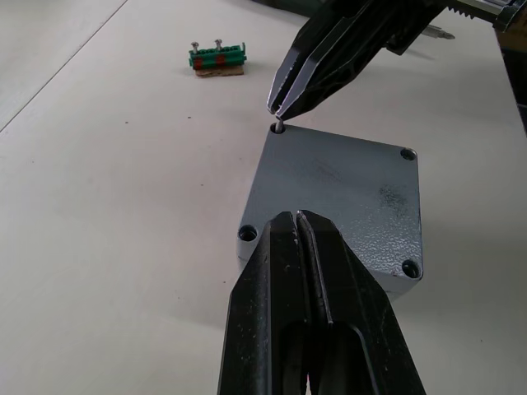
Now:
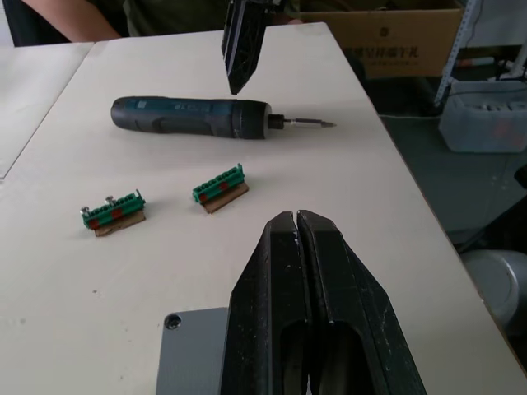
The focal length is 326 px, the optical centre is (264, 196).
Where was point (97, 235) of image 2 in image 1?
[197, 75]
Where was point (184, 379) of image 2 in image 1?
[288, 162]
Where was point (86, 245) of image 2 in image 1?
[185, 82]
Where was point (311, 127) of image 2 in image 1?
[426, 34]
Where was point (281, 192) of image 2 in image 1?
[379, 84]
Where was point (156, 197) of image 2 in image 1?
[257, 57]
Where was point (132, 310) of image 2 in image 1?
[220, 140]
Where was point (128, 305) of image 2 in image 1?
[218, 136]
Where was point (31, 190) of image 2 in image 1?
[142, 25]
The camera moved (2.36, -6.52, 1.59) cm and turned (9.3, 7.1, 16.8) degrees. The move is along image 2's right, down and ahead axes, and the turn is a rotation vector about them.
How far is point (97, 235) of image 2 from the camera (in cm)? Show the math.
In image 1: (197, 75)
Lens distortion: small
Without the rotation = (197, 75) rotated by (-9.3, -7.1, -16.8) degrees = (133, 158)
Parallax in y = 158 - 235 = -77 px
Pixels from centre = 158 - 196 = -38 px
Depth = (focal length * move down - pixels from centre * move ahead) / parallax = (326 * (-6.52) - (-38) * 1.59) / (-77) = (-2125.52 - (-60.42)) / (-77) = -2065.1 / (-77) = 26.8 cm
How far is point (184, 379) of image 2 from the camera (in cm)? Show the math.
In image 1: (288, 162)
Lens distortion: small
Without the rotation = (288, 162) rotated by (-9.3, -7.1, -16.8) degrees = (245, 215)
Parallax in y = 215 - 379 = -164 px
Pixels from centre = 215 - 196 = 19 px
Depth = (focal length * move down - pixels from centre * move ahead) / parallax = (326 * (-6.52) - 19 * 1.59) / (-164) = (-2125.52 - 30.21) / (-164) = -2155.73 / (-164) = 13.1 cm
